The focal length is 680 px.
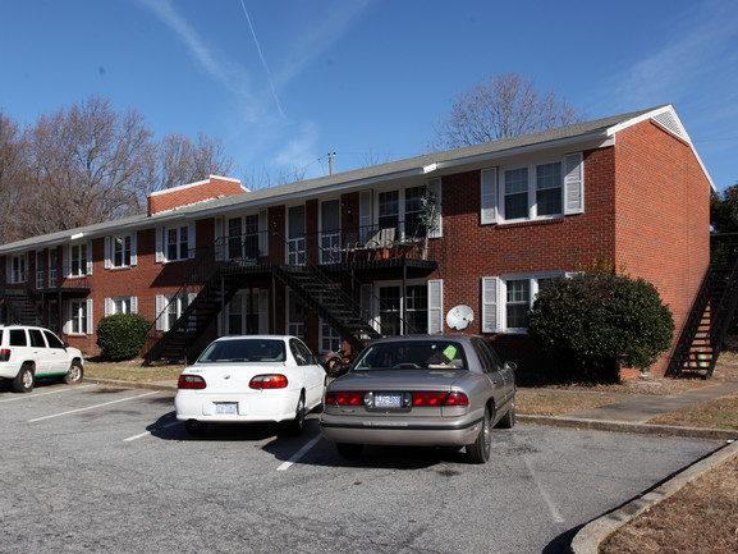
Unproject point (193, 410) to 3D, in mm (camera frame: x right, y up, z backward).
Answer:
(-2359, -1791, -9164)

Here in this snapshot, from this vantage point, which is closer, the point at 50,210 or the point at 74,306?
the point at 74,306

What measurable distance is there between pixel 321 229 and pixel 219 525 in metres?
16.8

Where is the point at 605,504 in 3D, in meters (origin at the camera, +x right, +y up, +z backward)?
(2.08, -2.00, -6.05)

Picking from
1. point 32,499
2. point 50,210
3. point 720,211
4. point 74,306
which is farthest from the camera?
point 50,210

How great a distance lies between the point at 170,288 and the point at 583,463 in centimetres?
2213

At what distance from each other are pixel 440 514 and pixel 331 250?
1464cm

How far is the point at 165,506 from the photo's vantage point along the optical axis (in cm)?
601

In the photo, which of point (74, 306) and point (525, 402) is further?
point (74, 306)

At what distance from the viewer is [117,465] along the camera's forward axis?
25.5 ft

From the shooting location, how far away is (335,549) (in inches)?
193

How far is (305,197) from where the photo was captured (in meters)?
21.3

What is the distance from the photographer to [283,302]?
23086 mm

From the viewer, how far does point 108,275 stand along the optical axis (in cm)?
3104

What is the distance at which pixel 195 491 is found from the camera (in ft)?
21.4

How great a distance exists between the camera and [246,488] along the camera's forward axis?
6.68 m

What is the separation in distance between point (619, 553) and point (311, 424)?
6.81 meters

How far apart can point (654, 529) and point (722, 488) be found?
1556 millimetres

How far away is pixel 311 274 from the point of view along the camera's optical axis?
64.3ft

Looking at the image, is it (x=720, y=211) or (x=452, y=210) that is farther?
(x=720, y=211)

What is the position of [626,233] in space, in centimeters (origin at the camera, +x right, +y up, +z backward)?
(591, 100, -1588)

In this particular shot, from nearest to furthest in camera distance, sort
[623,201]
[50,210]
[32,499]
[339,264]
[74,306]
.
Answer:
[32,499] → [623,201] → [339,264] → [74,306] → [50,210]

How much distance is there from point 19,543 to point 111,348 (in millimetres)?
21225
